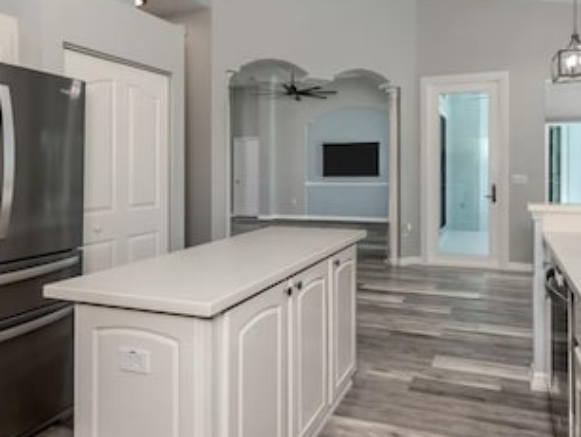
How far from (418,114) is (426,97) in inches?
8.8

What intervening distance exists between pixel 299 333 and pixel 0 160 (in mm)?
1392

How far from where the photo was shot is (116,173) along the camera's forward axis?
330cm

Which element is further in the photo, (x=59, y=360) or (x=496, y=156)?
(x=496, y=156)

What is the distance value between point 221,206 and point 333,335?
10.1ft

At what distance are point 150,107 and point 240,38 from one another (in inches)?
88.6

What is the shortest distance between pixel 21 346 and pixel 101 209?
3.44ft

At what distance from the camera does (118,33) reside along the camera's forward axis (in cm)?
330

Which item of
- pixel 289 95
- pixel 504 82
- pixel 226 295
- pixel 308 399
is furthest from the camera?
pixel 289 95

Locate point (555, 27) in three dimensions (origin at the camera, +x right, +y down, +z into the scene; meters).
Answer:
(3.00, -2.17, 5.71)

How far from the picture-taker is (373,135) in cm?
1056

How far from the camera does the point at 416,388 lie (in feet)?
9.66

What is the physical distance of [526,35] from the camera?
5.82m

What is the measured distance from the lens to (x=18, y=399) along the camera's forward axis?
2359mm

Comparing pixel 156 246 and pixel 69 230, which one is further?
pixel 156 246

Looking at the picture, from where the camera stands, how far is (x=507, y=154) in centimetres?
603

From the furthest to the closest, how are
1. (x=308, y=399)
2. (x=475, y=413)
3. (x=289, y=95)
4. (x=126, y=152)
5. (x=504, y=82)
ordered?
(x=289, y=95) → (x=504, y=82) → (x=126, y=152) → (x=475, y=413) → (x=308, y=399)

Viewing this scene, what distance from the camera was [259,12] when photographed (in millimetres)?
5604

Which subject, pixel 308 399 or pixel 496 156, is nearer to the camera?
pixel 308 399

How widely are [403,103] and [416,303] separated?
2751 mm

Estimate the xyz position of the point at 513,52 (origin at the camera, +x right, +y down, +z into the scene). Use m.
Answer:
(2.60, -1.94, 5.90)

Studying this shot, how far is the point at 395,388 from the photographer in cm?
295

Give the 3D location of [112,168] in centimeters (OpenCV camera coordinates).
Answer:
(-108, -32, 327)
